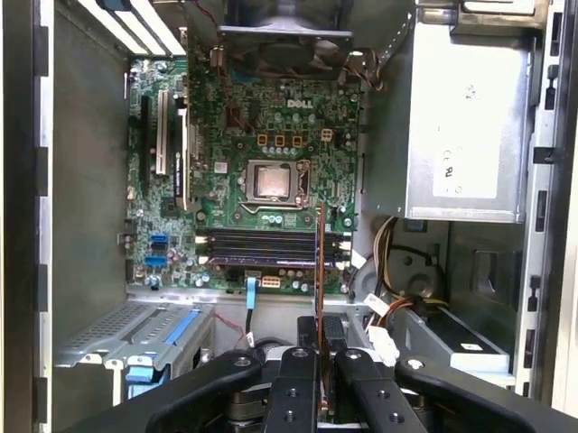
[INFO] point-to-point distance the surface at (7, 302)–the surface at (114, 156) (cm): 17.2
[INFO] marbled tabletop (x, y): not visible
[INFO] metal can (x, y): not in view
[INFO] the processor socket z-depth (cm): 37.6
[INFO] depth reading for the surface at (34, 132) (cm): 22.5
